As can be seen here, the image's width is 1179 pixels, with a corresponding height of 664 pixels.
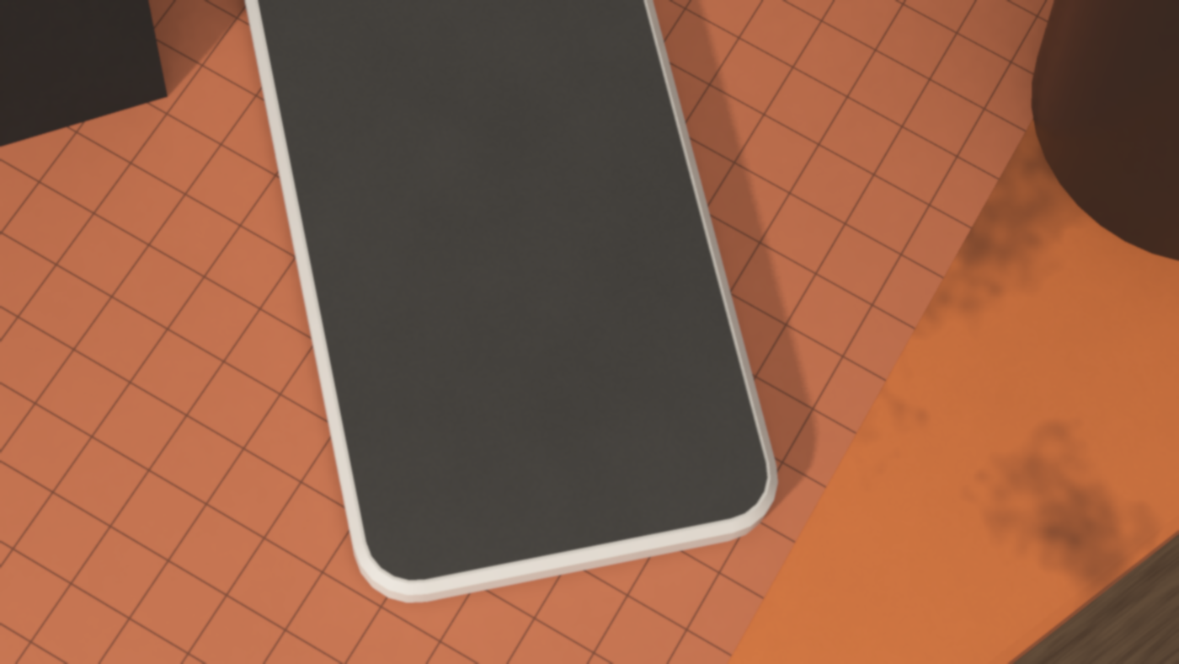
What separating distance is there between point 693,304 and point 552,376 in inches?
1.10

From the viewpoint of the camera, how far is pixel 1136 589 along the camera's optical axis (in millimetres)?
1121

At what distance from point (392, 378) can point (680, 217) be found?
58 millimetres

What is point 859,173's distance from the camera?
419mm

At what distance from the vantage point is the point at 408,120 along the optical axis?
0.41 m

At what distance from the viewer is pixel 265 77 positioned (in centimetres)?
40.8

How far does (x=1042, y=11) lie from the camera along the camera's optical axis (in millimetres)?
434

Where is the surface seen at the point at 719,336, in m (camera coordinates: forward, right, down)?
(0.396, 0.022, 0.001)

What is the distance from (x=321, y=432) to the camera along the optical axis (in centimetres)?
39.3

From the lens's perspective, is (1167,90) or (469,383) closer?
(1167,90)

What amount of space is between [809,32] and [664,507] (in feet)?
0.33

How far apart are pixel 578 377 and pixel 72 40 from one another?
0.333 ft

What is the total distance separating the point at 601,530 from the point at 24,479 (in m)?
0.10

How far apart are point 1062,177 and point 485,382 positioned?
11.3 centimetres

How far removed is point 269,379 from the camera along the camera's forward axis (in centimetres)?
39.6

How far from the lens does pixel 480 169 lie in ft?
1.32

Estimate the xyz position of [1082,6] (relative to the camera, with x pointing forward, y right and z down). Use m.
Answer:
(0.377, 0.081, -0.053)

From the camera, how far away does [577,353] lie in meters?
0.39

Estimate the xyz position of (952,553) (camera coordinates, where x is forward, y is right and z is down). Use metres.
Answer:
(0.395, 0.062, 0.038)
